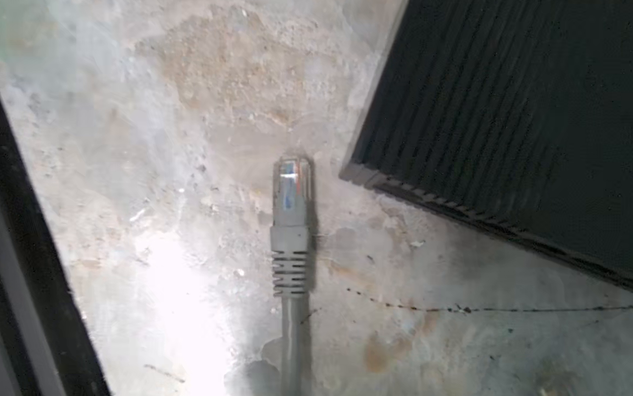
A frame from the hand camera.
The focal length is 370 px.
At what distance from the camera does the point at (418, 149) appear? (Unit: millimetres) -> 108 mm
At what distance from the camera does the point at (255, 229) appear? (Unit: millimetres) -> 131 mm
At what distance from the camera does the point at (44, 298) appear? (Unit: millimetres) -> 126 mm
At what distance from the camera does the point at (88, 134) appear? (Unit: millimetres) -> 132 mm
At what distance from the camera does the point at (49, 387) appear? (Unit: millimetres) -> 121 mm
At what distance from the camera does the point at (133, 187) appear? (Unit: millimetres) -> 131 mm
